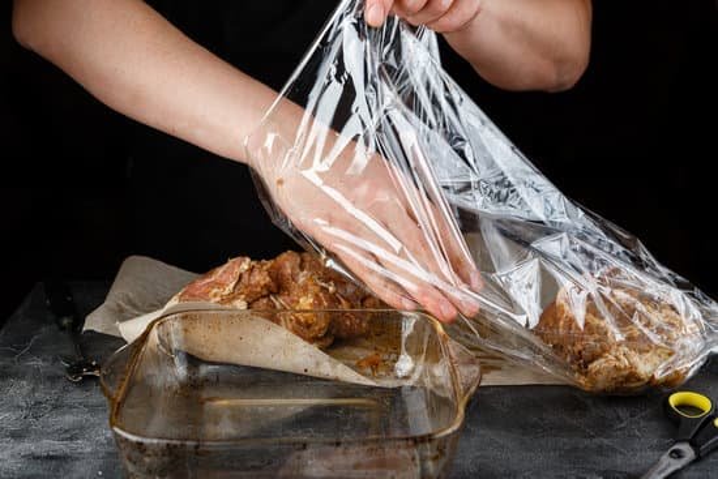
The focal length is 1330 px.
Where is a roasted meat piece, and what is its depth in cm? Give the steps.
Position in the image: (287, 294)
Edges: (191, 283), (379, 307)
Span in pixels = sqrt((379 - 191)**2 + (307 - 283)**2) = 190 px
Real span ~ 15.7 cm
Distance = focal length * real span / span in pixels = 1330 * 15.7 / 190 = 109.9 cm
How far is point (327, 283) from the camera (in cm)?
110.4
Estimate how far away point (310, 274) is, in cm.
111.2
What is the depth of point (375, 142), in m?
1.02
